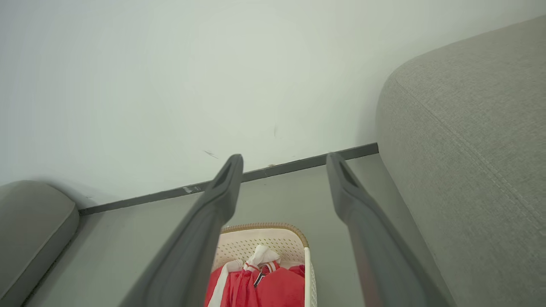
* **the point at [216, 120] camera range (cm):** 62.8
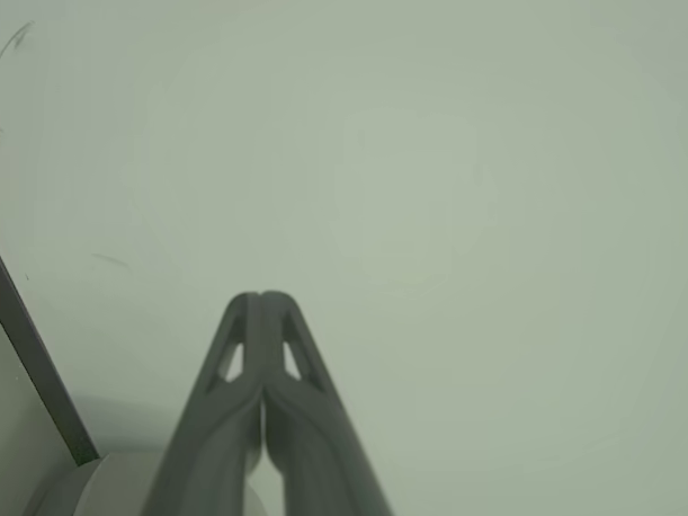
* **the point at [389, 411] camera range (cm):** 74.0
